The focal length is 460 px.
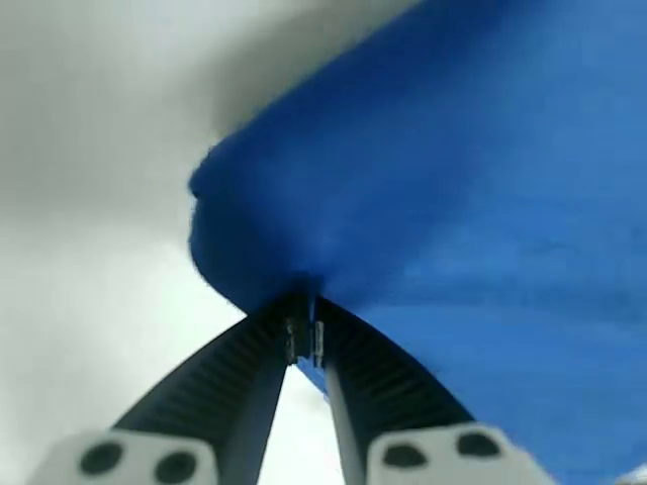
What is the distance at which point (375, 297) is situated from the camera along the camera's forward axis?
0.149m

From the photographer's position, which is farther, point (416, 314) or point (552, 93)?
point (416, 314)

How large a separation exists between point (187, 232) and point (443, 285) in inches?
3.26

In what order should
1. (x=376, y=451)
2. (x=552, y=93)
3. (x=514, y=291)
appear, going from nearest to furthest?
(x=376, y=451) → (x=552, y=93) → (x=514, y=291)

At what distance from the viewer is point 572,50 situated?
11.2 cm

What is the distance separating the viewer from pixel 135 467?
69 millimetres

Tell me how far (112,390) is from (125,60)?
0.119 metres

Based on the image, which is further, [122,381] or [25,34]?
[122,381]

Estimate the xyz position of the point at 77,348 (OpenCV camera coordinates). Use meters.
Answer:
(-0.086, 0.040, 0.165)

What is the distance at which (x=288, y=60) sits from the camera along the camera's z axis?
122 mm

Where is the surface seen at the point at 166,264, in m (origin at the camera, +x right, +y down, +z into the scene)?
(-0.049, 0.009, 0.150)

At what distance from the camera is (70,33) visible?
12.2 cm

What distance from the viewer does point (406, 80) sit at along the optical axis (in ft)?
0.378

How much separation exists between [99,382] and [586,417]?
183 mm

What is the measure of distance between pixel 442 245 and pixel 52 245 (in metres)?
0.123

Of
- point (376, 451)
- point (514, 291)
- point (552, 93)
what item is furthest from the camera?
point (514, 291)

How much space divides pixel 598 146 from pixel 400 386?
86 mm

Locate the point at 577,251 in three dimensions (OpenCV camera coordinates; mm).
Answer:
(79, 5, 140)

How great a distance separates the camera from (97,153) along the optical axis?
0.135m

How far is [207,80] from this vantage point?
0.126 m

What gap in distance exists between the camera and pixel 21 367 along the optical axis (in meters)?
0.169

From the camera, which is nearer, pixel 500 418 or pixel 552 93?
pixel 552 93

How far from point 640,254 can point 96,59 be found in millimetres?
167
